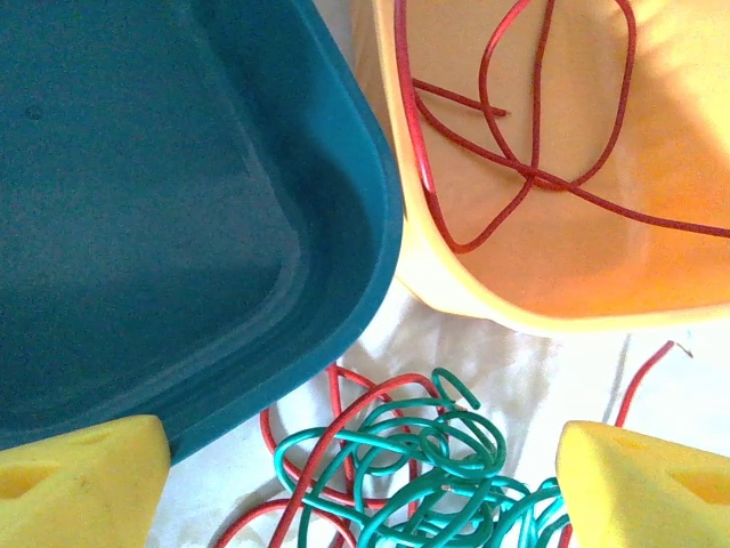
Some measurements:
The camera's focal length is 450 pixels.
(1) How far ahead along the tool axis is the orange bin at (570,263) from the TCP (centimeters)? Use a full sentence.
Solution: The along-axis distance from the fingertips to the orange bin at (570,263) works out to 11.9 centimeters.
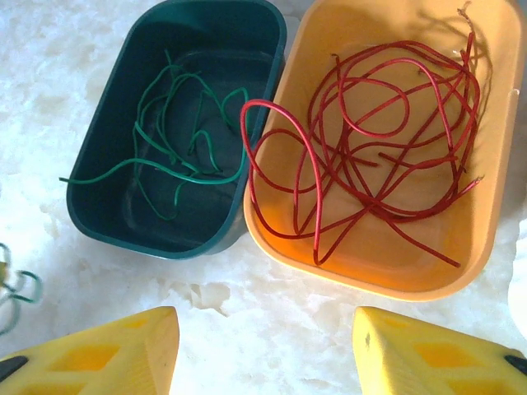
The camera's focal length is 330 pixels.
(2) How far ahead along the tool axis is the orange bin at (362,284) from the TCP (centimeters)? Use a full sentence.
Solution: The along-axis distance from the fingertips to the orange bin at (362,284) works out to 9.9 centimeters.
